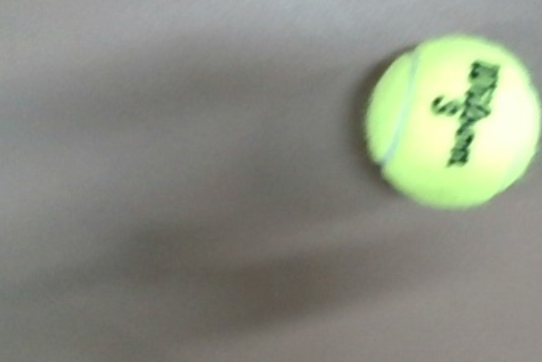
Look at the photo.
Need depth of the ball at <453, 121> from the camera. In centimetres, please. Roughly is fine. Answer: The ball at <453, 121> sits about 23 centimetres away.
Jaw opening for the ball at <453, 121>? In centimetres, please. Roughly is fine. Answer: Roughly 7 centimetres.
